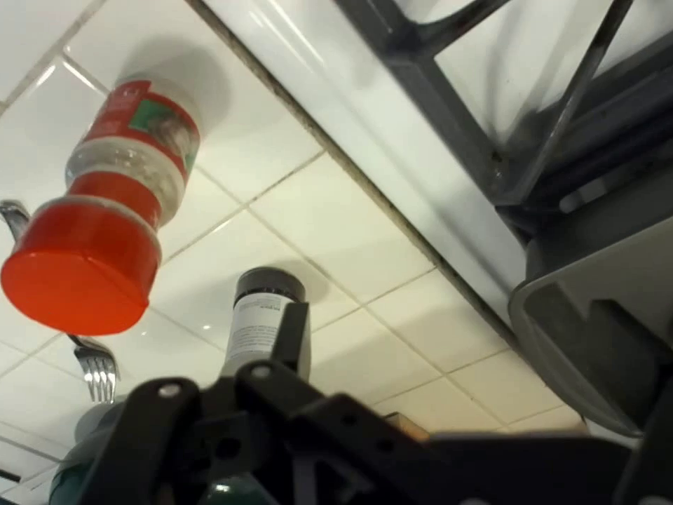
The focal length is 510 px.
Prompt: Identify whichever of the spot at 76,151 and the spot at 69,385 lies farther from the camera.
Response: the spot at 69,385

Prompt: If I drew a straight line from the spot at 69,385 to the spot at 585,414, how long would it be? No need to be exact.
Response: 385 mm

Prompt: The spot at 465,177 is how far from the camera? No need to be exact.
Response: 285 mm

